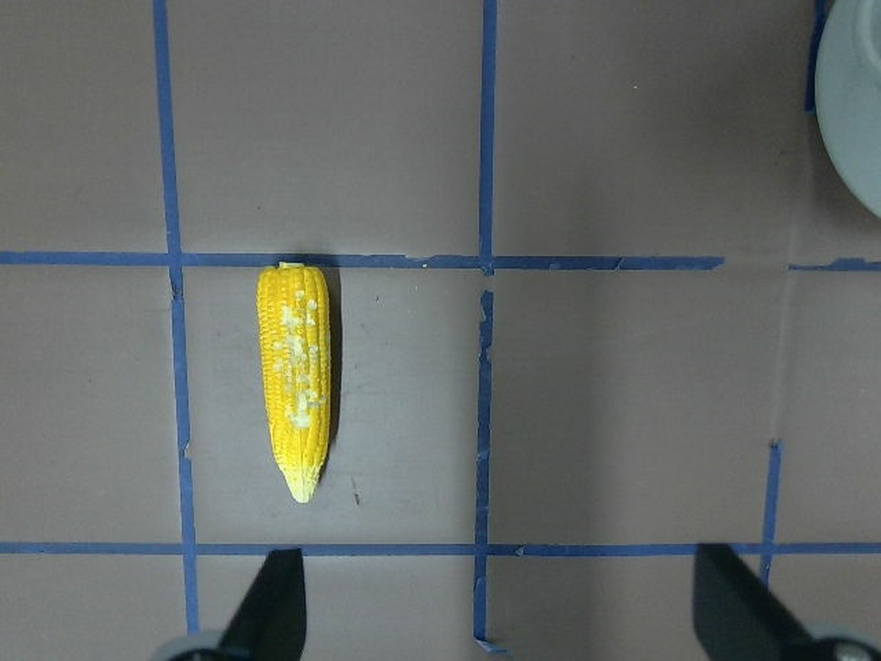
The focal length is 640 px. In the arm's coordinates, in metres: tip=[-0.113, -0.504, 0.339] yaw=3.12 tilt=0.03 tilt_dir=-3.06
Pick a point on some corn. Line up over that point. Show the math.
Corn: at (292, 289)
Spot straight below the gripper: (452, 357)
Offset right in the image ≈ -0.112 m
Offset up in the image ≈ 0.058 m
Image right, in the arm's axes = (cos(yaw), sin(yaw)) = (cos(3.12), sin(3.12)) = (-1.000, 0.022)
Image up, in the arm's axes = (-sin(yaw), cos(yaw)) = (-0.022, -1.000)
Move = offset right × image right + offset up × image up = -0.112 × (-1.000, 0.022) + 0.058 × (-0.022, -1.000) = (0.111, -0.060) m
Target = tip + move = (-0.113, -0.504) + (0.111, -0.060) = (-0.002, -0.564) m
Length of the move = √(0.111² + (-0.060)²) = 0.126 m
Lined up already (within 0.02 m)? 0.126 ≥ 0.02, so no
